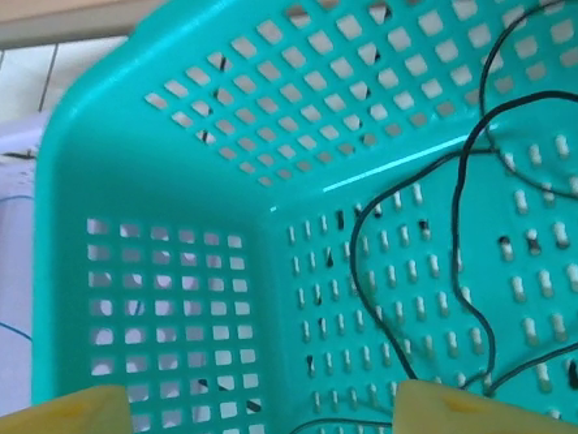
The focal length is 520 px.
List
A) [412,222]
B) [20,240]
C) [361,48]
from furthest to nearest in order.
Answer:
[20,240] → [412,222] → [361,48]

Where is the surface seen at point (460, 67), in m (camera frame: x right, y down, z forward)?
(0.059, -0.052, 0.182)

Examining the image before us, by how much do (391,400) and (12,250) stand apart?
12.58 inches

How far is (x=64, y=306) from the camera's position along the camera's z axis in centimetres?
17.6

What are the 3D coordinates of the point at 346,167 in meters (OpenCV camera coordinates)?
(0.025, -0.022, 0.228)

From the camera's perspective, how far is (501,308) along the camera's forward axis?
0.629ft

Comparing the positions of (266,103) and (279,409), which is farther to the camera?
(279,409)

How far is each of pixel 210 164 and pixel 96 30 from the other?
0.25 meters

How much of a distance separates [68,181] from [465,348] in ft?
0.53

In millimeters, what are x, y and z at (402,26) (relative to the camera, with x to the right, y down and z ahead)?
(36, -60, 165)

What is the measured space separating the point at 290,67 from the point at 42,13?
0.38 m

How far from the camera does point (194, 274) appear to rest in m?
0.22

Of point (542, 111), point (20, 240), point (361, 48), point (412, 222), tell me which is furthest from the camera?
point (20, 240)

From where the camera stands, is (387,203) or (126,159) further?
(387,203)

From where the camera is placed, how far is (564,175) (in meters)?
0.19

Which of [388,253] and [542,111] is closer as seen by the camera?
[542,111]

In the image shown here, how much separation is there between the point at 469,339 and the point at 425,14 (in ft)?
0.38

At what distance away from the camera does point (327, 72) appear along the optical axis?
7.11 inches

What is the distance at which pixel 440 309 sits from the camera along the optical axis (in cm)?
20.3

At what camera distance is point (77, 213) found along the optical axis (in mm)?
190

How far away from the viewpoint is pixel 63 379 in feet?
0.55

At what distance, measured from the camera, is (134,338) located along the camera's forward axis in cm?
19.7

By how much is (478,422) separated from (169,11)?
0.15 m
